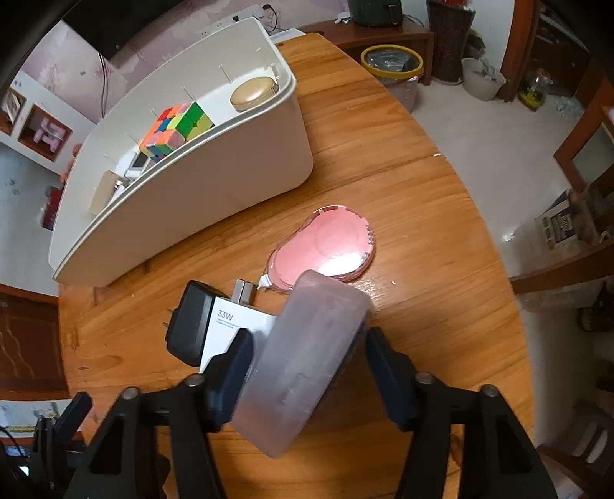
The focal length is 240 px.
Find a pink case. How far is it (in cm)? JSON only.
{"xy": [326, 245], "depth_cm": 13.9}
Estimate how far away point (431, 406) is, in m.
0.058
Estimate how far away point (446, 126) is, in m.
0.804
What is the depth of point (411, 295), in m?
0.137
